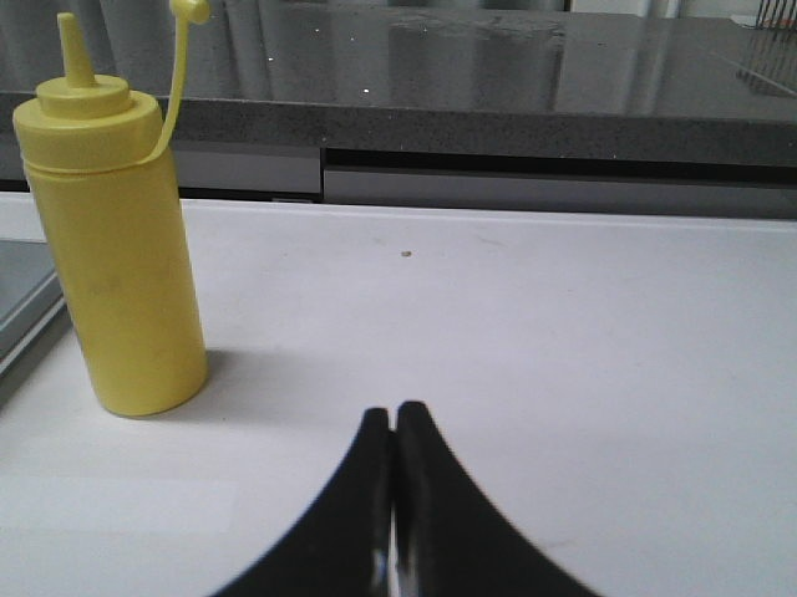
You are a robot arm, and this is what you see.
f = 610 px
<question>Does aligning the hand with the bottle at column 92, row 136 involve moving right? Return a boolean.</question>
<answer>False</answer>
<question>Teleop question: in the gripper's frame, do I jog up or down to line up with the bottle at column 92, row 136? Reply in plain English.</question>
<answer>For pointing at the bottle at column 92, row 136, the required vertical shift in the gripper frame is up.</answer>
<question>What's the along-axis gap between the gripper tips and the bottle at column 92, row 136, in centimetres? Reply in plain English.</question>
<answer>Counting only the direction the gripper points, the bottle at column 92, row 136 is ahead of the jaw tips by 16.1 centimetres.</answer>
